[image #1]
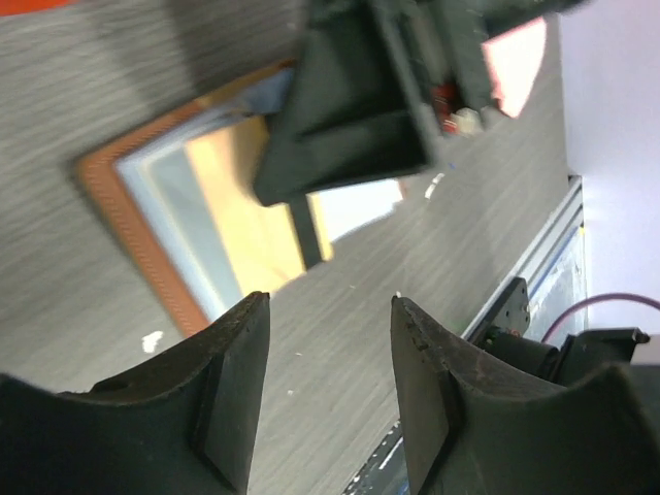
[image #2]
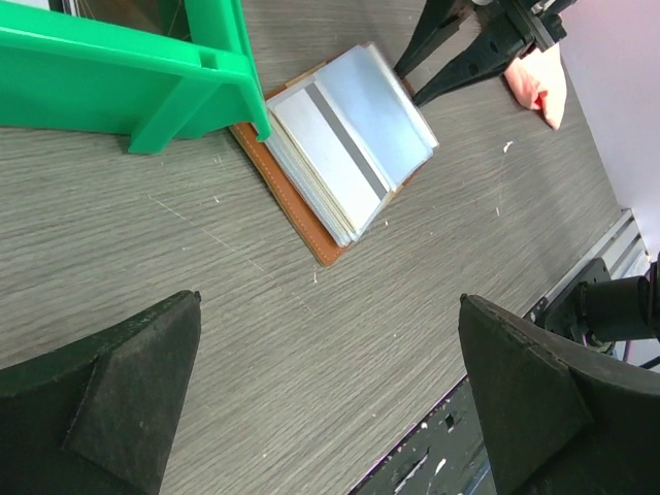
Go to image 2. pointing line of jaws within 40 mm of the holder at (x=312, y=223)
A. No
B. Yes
A
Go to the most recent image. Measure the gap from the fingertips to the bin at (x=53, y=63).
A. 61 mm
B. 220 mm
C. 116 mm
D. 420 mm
C
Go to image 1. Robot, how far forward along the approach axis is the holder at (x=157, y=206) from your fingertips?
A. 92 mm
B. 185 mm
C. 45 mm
C
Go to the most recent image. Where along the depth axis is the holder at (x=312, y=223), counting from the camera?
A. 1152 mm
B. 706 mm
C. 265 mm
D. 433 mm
C
